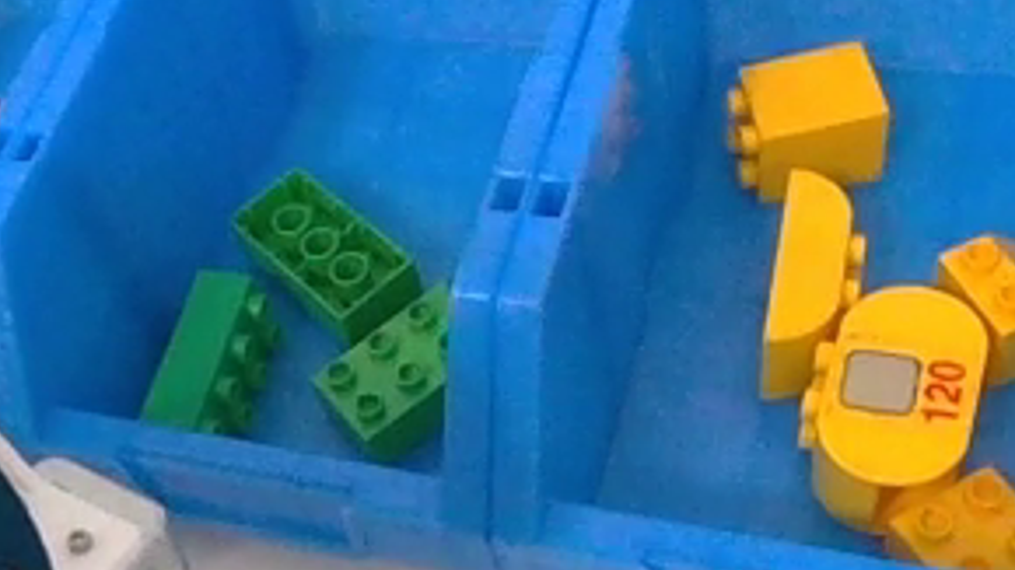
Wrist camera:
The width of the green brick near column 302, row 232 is 34 mm.
